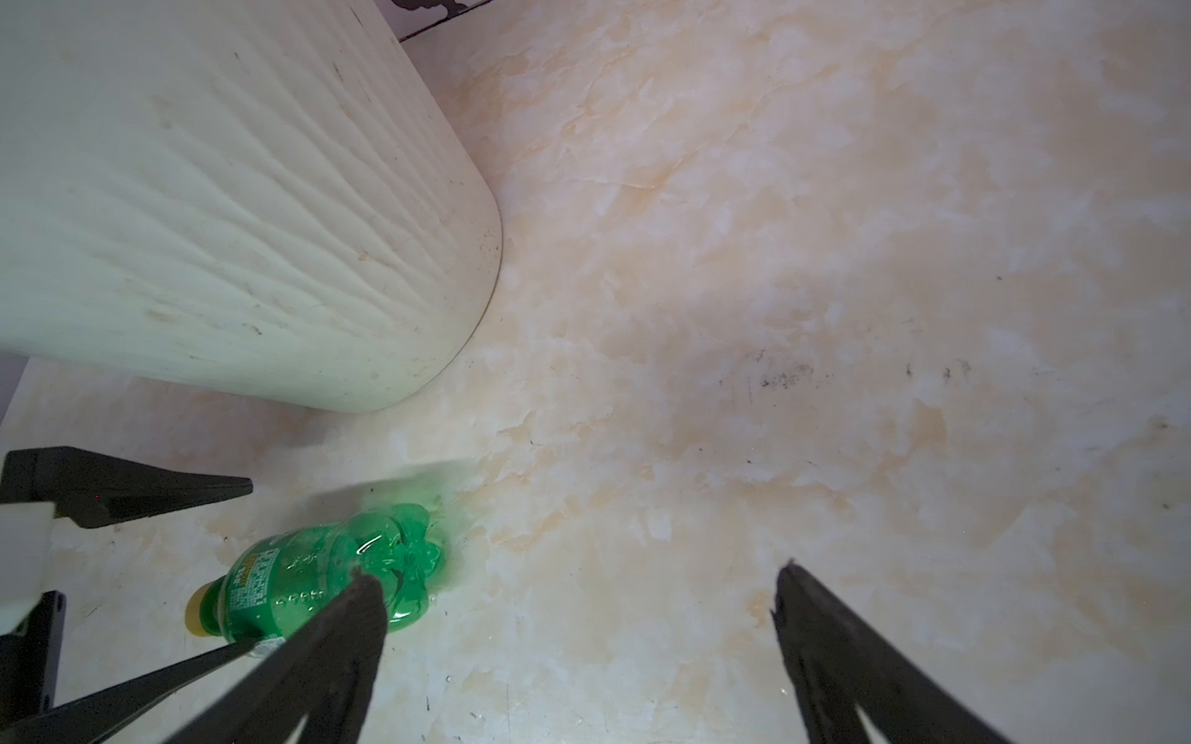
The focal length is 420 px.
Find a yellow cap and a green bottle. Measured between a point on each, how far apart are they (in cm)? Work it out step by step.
Yellow cap: at (196, 618), depth ≈ 23.3 cm
Green bottle: at (299, 566), depth ≈ 21.7 cm
Gap in the image plane ≈ 7.8 cm
Depth gap = 23.3 - 21.7 = 1.6 cm
Distance = sqrt(gap in the image plane^2 + depth gap^2) = sqrt(7.8^2 + 1.6^2) = 8.0 cm
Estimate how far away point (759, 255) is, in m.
0.248
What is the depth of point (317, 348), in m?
0.218
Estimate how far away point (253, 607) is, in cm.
21.7
